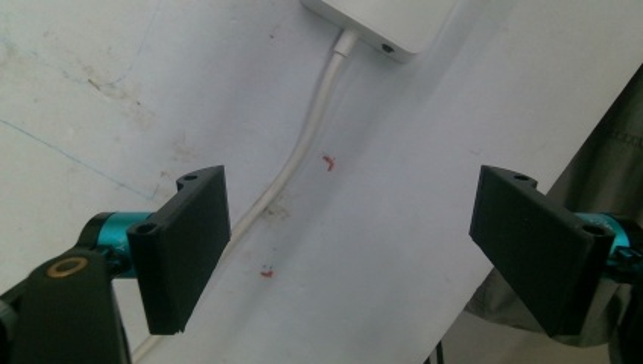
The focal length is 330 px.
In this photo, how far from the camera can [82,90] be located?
0.750 feet

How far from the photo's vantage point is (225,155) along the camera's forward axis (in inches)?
9.18

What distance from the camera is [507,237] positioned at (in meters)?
0.09

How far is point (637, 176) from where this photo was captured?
0.31m

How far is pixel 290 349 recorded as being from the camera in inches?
10.20

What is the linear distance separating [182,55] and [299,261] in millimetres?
167

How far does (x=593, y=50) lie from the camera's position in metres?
0.21

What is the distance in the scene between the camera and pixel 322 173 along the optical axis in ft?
0.77

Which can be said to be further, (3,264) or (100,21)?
(3,264)

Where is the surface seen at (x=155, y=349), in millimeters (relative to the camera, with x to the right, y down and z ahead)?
(-134, 134, 262)

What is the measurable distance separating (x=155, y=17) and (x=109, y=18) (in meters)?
0.03

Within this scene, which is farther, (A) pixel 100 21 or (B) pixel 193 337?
(B) pixel 193 337

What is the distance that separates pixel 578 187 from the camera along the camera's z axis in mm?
331

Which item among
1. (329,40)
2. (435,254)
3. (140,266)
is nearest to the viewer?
(140,266)

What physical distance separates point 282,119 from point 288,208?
0.06m

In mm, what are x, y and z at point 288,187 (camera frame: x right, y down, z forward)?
(-24, 4, 236)

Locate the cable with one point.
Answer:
(297, 155)

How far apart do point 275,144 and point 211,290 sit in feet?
0.40
